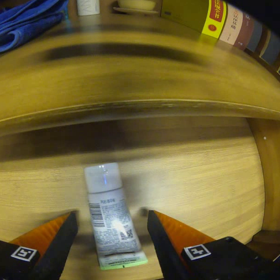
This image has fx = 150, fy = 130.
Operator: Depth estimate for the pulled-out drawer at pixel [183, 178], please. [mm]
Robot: Roughly 169 mm
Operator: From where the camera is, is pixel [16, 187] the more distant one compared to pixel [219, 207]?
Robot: No
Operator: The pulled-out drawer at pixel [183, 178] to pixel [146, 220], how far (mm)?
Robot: Roughly 71 mm
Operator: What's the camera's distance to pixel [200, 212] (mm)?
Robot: Roughly 159 mm
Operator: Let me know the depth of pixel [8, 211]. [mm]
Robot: Roughly 116 mm
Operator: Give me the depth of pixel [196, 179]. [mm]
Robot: Roughly 171 mm
